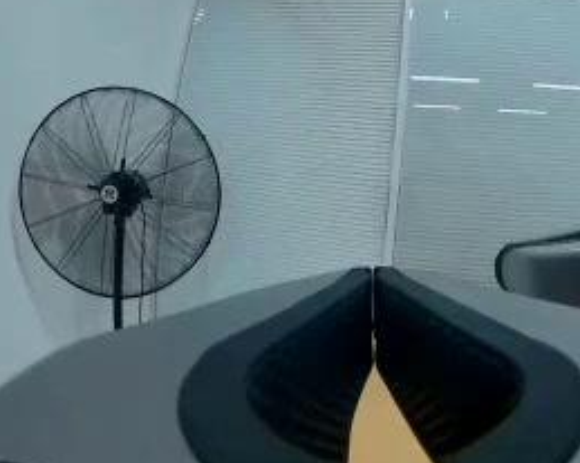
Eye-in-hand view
Input: Camera-to-standing fan at 119,195 range?
Output: 1.35 m.
Input: Camera-to-point at 285,256 range?
Output: 1.59 m.
Input: Camera-to-point at 175,59 range?
Output: 1.63 m.
Input: Camera-to-point at 375,115 range?
Output: 1.34 m.
Input: Camera-to-point at 189,110 range?
Output: 1.66 m.
Input: Camera-to-point at 540,168 range?
Output: 1.14 m.
